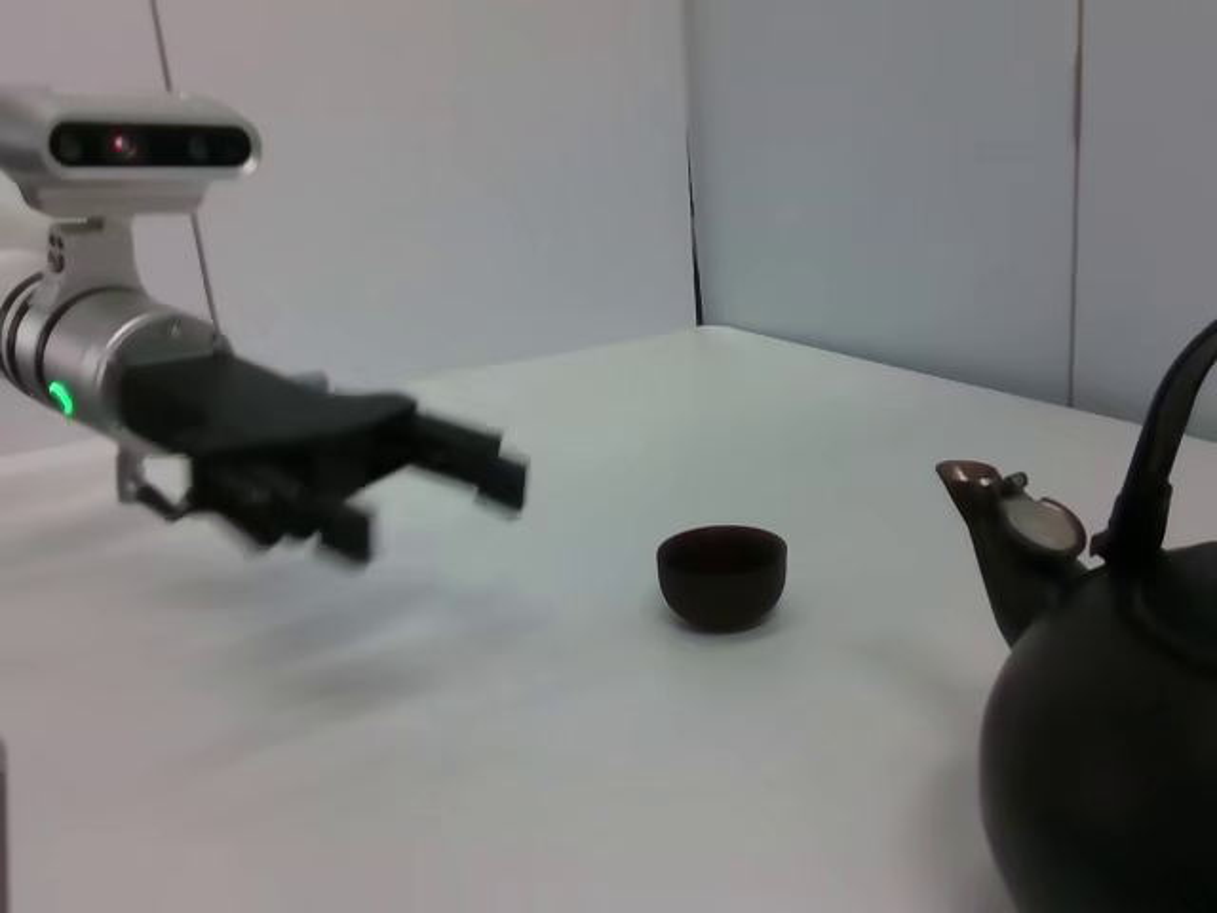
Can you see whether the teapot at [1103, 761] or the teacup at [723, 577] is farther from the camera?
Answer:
That would be the teacup.
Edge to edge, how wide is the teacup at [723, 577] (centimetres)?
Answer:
About 4.7 centimetres, judging by the image.
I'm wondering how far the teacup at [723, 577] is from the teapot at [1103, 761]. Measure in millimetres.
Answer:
~214 millimetres
